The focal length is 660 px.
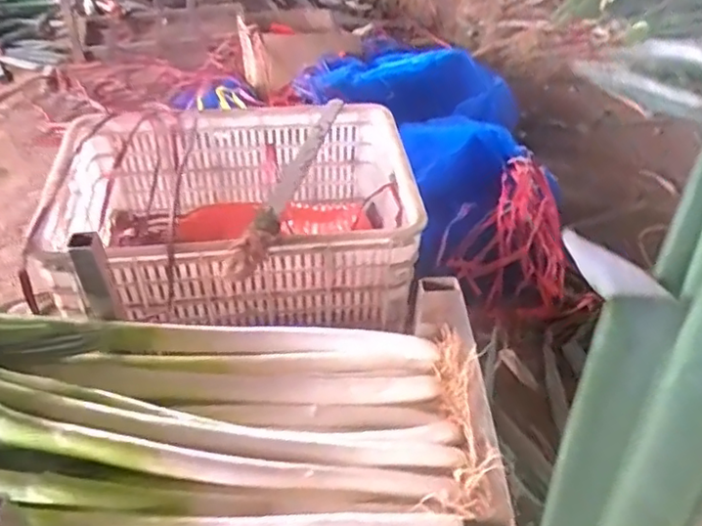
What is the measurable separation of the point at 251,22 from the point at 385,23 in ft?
1.818

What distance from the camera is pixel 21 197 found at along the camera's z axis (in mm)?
1203

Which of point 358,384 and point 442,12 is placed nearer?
point 358,384

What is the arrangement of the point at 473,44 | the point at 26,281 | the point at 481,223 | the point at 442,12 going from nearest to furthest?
the point at 26,281 → the point at 481,223 → the point at 473,44 → the point at 442,12

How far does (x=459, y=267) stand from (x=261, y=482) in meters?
0.692

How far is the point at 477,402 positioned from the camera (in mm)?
638

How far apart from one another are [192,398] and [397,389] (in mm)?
206

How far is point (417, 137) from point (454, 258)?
297 mm

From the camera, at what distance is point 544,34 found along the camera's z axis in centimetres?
171.3

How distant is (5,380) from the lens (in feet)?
1.798

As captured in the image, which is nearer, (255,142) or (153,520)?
(153,520)

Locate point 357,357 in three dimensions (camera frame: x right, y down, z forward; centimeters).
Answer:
(0.7, 10.3, 71.4)

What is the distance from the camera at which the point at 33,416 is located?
0.518 m

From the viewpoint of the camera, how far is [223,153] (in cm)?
105.5

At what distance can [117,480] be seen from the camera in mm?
516

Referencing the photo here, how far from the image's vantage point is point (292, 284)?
896 mm

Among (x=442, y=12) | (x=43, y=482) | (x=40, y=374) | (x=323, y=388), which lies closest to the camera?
(x=43, y=482)

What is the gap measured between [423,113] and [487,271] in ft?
1.715

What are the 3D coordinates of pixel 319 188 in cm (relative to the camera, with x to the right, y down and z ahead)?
(-5.7, -13.3, 116.8)

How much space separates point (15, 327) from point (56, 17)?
1.052 metres

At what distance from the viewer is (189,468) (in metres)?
0.539

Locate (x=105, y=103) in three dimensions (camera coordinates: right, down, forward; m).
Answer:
(-0.544, -0.353, 1.450)
